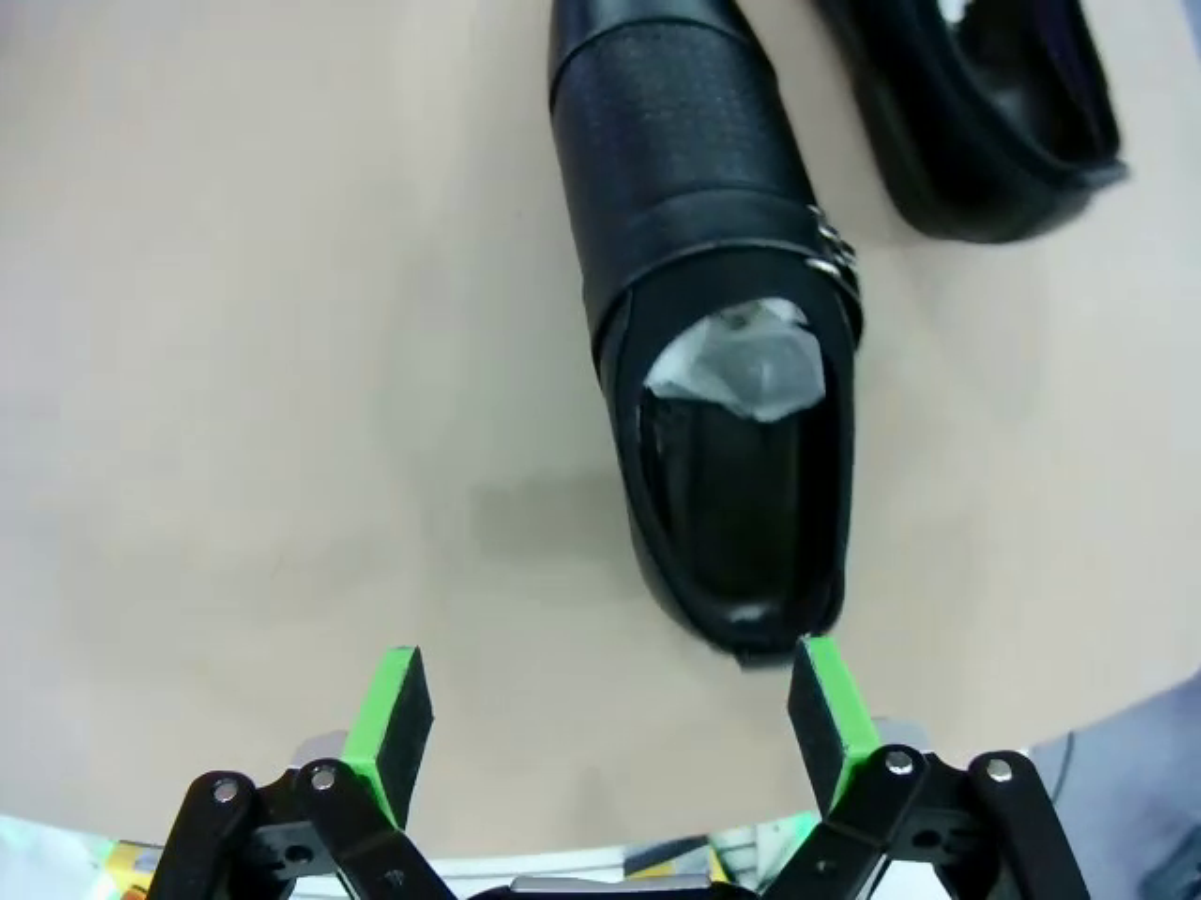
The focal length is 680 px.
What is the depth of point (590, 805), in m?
0.306
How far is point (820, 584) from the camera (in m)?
0.192
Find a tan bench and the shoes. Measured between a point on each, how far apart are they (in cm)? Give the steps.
Tan bench: at (284, 375), depth ≈ 25.7 cm
Shoes: at (685, 169), depth ≈ 17.7 cm
Difference across the image ≈ 16.0 cm
Depth difference = 25.7 - 17.7 = 8.0 cm
Straight-line distance = √(difference across the image² + depth difference²) = √(16.0² + 8.0²) = 17.9 cm
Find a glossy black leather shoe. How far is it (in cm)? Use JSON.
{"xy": [723, 375], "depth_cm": 17.7}
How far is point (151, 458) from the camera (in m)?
0.262
